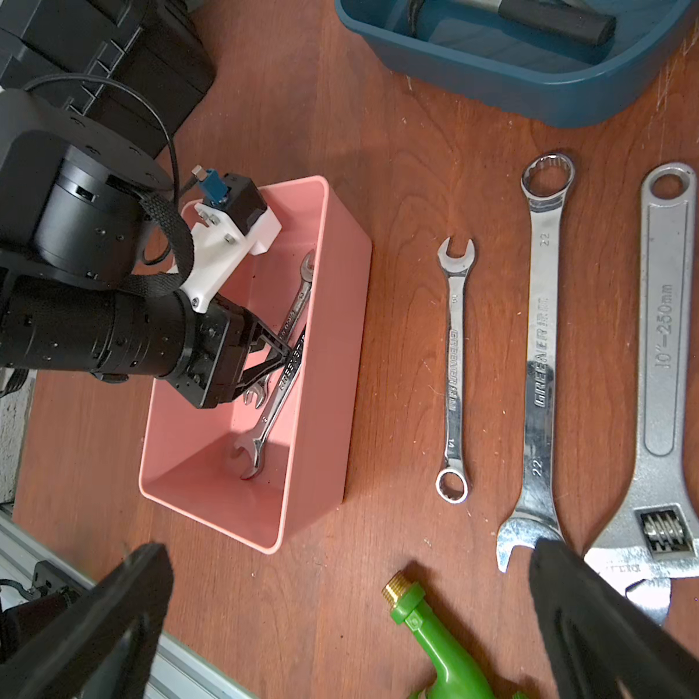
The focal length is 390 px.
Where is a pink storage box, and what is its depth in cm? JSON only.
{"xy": [191, 469], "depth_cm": 34.6}
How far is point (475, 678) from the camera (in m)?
0.242
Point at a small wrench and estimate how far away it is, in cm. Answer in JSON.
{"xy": [455, 265], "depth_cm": 29.1}
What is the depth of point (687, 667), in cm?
6.2
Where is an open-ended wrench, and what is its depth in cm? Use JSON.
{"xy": [532, 522], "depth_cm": 24.1}
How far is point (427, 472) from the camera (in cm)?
28.6
